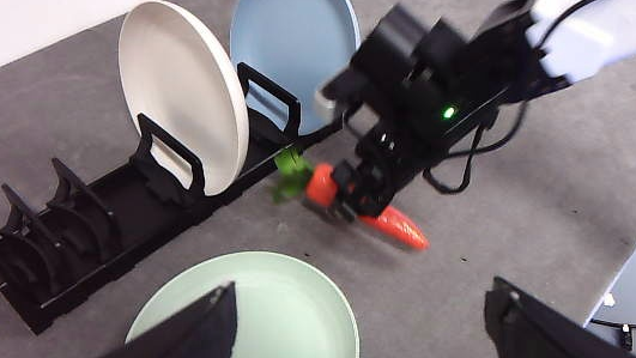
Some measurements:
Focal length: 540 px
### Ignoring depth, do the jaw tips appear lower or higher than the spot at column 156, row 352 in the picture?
In the picture, the jaw tips appear higher than the spot at column 156, row 352.

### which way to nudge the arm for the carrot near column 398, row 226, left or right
Right for the carrot near column 398, row 226.

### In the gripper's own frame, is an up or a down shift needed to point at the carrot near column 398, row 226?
It's down in the gripper's frame.

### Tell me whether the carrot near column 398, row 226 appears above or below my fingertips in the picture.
The carrot near column 398, row 226 appears above the fingertips in the picture.

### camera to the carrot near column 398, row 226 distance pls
Its depth is about 22.2 in.

